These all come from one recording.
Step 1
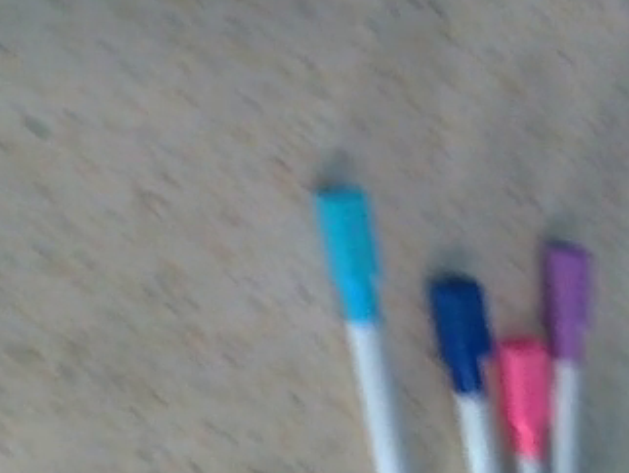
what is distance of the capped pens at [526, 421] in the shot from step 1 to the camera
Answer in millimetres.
220 mm
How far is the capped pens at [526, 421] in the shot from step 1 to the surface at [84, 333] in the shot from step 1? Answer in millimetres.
128 mm
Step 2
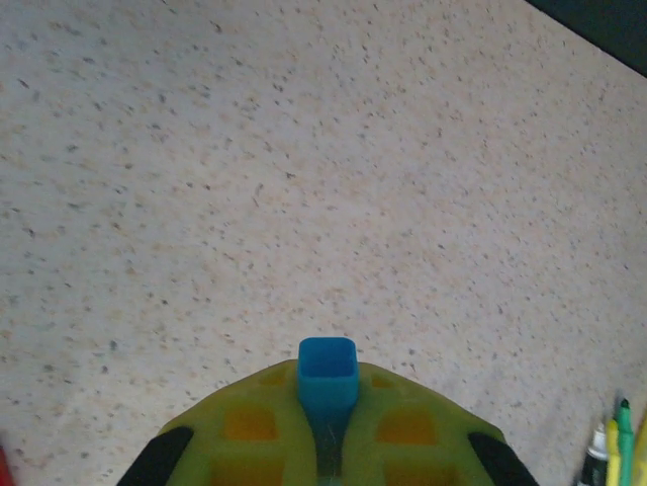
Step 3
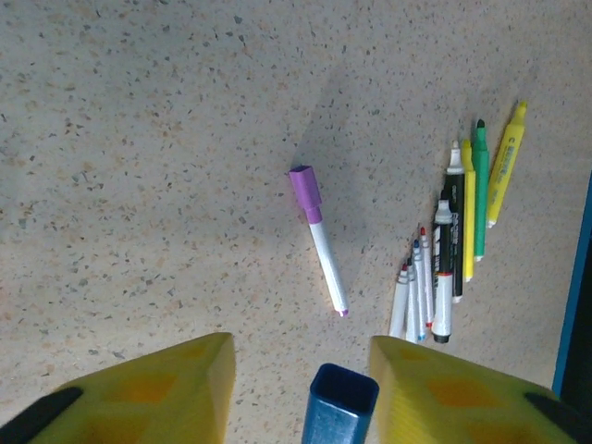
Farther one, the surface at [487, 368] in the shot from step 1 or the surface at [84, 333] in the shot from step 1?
the surface at [487, 368] in the shot from step 1
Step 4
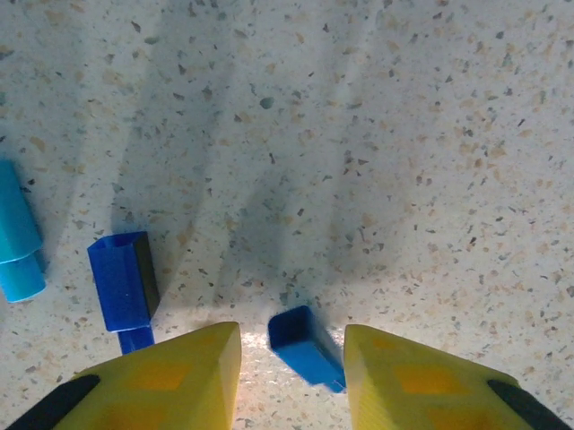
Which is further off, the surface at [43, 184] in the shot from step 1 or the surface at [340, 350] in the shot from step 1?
the surface at [340, 350] in the shot from step 1
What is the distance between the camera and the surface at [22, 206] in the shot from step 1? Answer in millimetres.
174 mm
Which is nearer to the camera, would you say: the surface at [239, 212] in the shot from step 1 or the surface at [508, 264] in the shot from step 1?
the surface at [239, 212] in the shot from step 1
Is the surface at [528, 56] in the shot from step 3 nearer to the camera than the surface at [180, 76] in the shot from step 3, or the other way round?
the surface at [180, 76] in the shot from step 3
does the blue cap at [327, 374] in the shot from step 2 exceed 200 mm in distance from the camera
no
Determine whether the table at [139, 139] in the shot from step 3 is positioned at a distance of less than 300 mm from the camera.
yes
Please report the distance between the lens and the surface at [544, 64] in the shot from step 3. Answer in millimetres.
360 mm
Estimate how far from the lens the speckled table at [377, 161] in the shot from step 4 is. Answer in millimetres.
100 mm
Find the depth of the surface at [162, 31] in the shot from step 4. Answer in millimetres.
85 mm
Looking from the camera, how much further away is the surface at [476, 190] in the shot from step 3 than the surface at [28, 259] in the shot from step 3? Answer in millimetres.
155 mm
